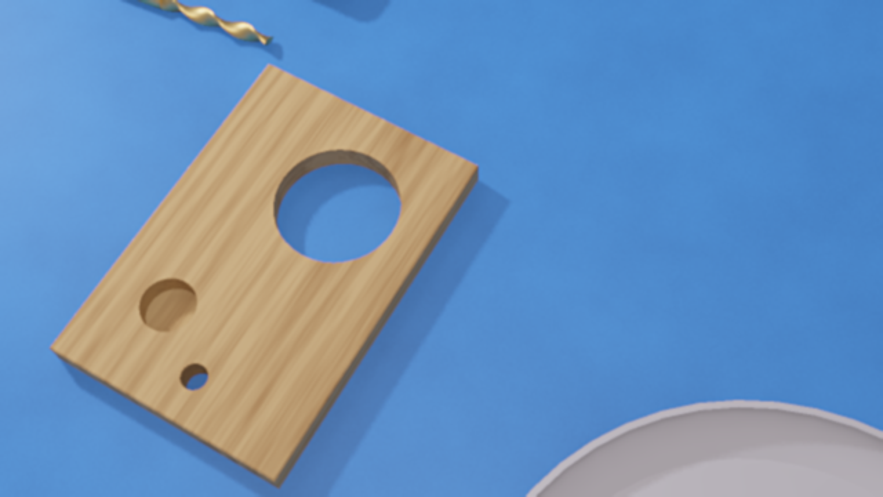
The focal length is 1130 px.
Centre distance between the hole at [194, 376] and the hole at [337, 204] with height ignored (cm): 7.0
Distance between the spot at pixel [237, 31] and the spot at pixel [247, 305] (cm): 10.7
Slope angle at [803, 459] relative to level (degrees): 16
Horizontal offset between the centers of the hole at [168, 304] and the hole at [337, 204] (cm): 6.1
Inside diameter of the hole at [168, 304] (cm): 1.8
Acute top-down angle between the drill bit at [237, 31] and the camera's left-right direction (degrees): 25
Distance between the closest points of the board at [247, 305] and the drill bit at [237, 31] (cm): 1.1
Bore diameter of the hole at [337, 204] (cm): 4.1
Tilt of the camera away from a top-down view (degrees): 26
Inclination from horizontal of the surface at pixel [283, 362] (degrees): 0
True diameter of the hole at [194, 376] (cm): 0.9
